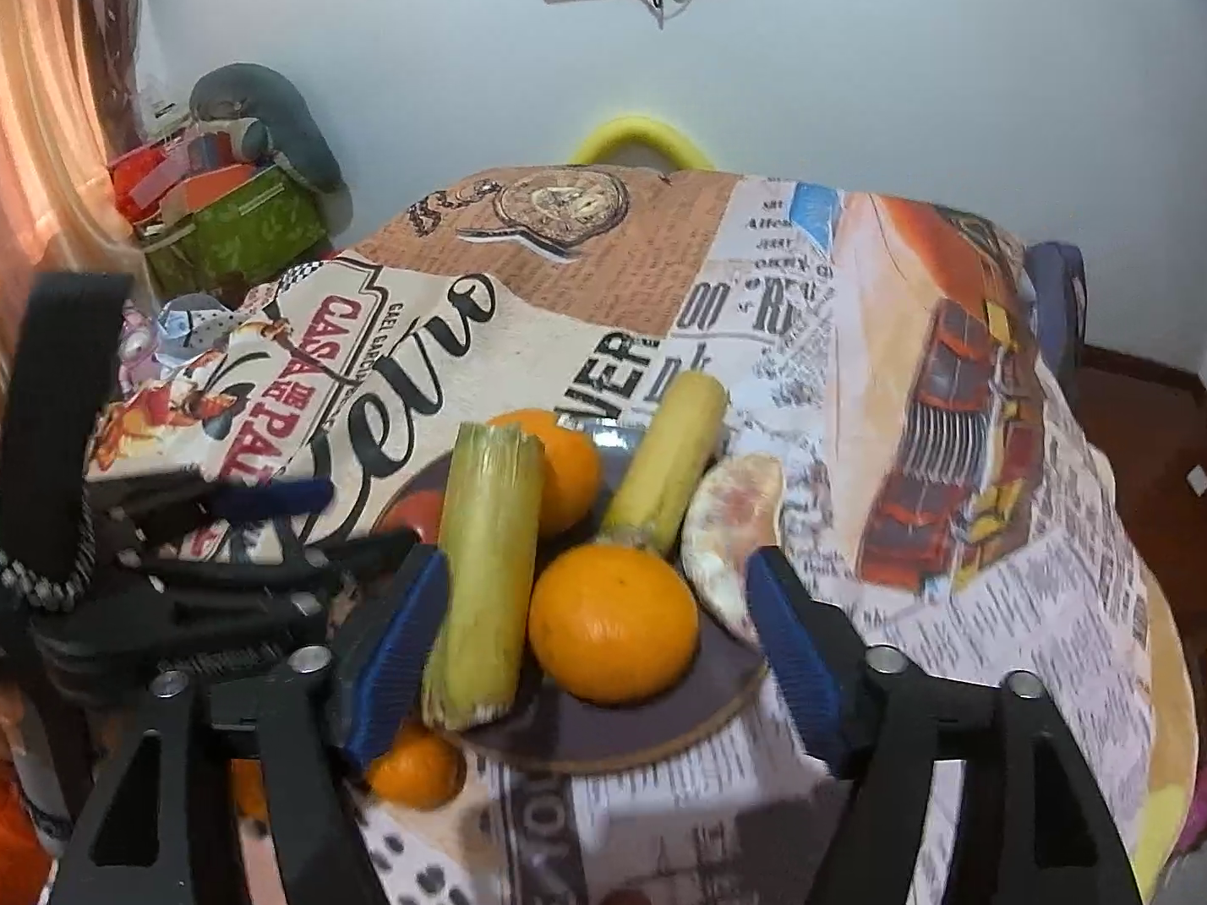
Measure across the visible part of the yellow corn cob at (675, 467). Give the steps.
Real size ≈ 3.4 cm
Endpoints: (635, 448), (700, 479)
Apparent size = √((700 - 635)² + (479 - 448)²) = 72 px
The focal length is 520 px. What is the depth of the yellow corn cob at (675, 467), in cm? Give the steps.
Depth = focal length × real size / apparent size = 520 × 3.4 / 72 = 24.6 cm
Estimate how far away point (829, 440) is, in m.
0.275
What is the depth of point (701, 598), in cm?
20.7
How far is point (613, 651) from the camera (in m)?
0.165
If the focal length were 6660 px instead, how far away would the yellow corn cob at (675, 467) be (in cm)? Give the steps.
Depth = focal length × real size / apparent size = 6660 × 3.4 / 72 = 314.5 cm
